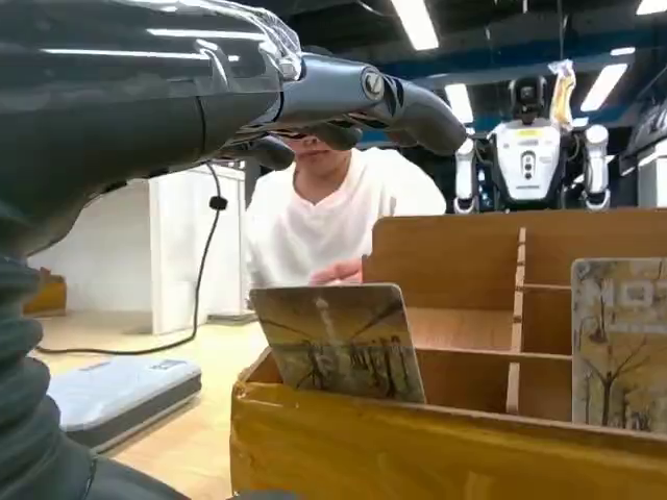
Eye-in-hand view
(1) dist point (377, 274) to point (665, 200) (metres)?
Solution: 5.812 metres
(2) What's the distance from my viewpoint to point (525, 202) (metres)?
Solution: 1.853 metres
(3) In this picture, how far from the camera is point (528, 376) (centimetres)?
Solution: 17.4 centimetres
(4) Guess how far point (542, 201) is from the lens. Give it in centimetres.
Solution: 183.5 centimetres
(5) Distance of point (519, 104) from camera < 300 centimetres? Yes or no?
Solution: yes
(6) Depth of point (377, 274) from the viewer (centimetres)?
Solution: 31.8 centimetres
